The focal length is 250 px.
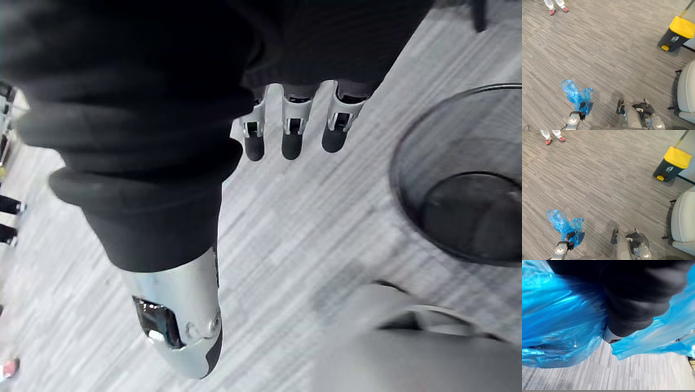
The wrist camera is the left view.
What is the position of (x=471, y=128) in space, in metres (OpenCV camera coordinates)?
(0.469, -0.165, 0.526)

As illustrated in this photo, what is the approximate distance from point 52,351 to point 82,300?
421 mm

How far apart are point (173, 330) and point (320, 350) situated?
2.045 ft

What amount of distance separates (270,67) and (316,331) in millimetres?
659

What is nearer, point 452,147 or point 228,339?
point 452,147

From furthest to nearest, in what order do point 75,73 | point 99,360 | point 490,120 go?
1. point 99,360
2. point 490,120
3. point 75,73

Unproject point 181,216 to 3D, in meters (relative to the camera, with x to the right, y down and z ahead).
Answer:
(-0.018, 0.003, 0.062)

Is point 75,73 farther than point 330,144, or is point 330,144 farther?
point 330,144

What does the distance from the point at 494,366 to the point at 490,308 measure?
0.363 m

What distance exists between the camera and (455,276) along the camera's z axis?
485mm

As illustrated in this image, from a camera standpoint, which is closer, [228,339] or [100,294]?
[228,339]

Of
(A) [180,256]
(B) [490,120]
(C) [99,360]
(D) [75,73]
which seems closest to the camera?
(D) [75,73]

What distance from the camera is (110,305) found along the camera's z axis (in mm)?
1206

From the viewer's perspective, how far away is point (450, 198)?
0.520 meters

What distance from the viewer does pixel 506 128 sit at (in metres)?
0.488

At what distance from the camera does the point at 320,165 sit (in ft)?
2.344

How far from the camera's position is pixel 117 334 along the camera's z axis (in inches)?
43.56

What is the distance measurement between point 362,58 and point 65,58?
0.071 metres

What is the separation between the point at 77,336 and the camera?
4.349ft

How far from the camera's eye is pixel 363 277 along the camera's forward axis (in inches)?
22.68

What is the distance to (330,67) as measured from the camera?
0.071m

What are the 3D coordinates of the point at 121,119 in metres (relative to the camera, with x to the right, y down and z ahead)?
(-0.023, -0.015, 0.043)

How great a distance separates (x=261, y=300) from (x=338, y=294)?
22.4 centimetres
